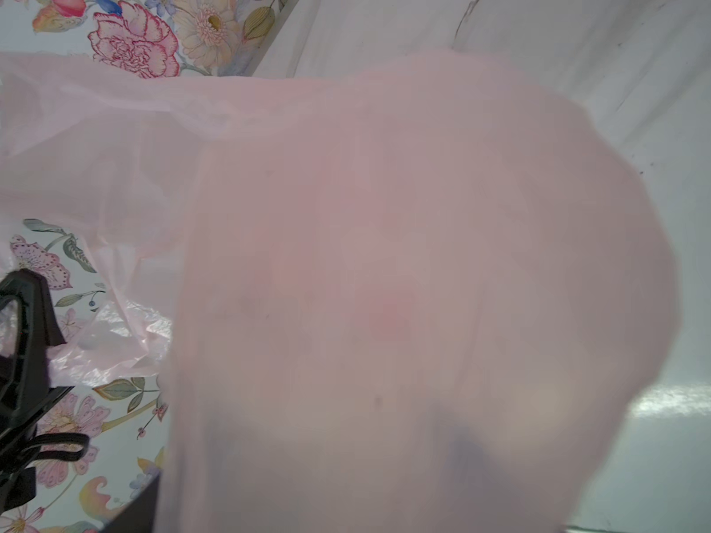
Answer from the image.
Q1. Quick one: depth of pixel (619, 469)?
a) 30 cm
b) 98 cm
c) 54 cm
A1. a

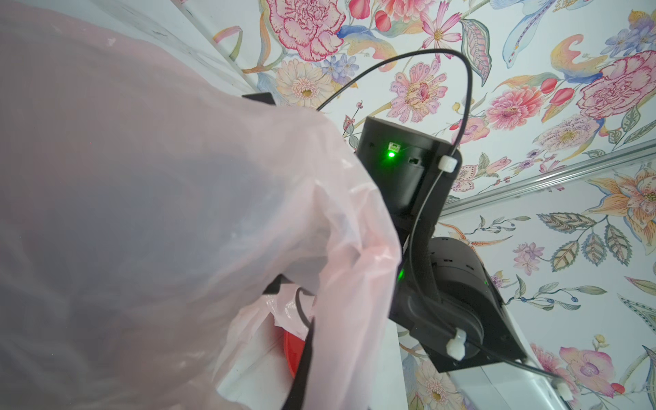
Q2. Quick one: depth of pixel (355, 24)?
a) 45 cm
b) 26 cm
A2. a

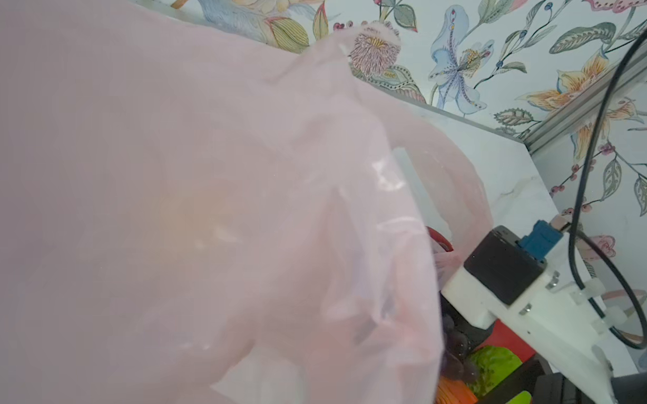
Q3. Quick one: depth of pixel (488, 45)?
a) 14 cm
b) 30 cm
c) 63 cm
A3. c

